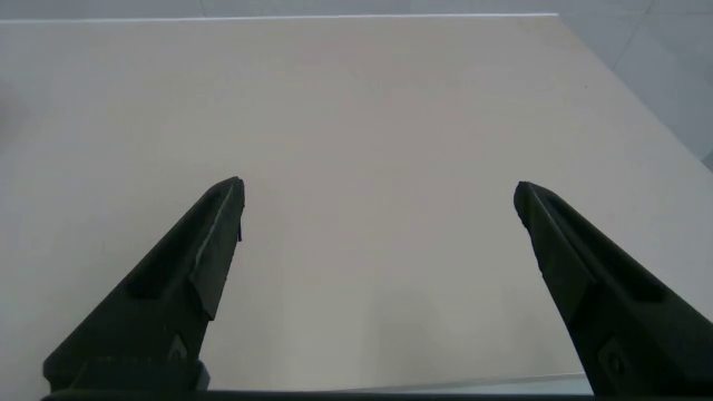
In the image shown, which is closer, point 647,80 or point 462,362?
point 462,362

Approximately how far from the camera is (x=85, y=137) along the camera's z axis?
422mm

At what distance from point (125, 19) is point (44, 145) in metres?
0.318

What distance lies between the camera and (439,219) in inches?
14.02

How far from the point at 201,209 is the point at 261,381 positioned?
0.213m

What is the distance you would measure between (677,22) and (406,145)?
2.125 ft

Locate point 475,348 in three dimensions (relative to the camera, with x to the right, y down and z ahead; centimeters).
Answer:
(9.5, 11.5, 28.2)

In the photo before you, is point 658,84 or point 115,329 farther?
point 658,84

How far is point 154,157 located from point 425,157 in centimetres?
30.2

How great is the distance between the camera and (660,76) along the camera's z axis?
753 millimetres

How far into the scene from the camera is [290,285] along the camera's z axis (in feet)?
1.018

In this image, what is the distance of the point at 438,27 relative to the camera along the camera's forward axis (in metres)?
0.603

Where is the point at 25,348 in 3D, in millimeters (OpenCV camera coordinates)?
(-249, 112, 274)

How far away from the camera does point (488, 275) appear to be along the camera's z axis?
1.052 feet

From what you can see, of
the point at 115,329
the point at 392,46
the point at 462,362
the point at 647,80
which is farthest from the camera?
the point at 647,80

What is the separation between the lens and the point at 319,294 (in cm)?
30.6

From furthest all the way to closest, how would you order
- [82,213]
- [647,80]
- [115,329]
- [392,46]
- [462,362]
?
[647,80]
[392,46]
[82,213]
[462,362]
[115,329]

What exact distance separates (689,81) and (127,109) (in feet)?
3.468

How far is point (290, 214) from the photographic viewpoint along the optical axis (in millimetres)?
357

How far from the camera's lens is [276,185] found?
0.379 metres

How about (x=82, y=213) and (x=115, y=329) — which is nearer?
(x=115, y=329)

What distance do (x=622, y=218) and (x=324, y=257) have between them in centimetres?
30.0

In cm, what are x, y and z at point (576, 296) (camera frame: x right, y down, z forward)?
(5.3, 2.3, 8.6)
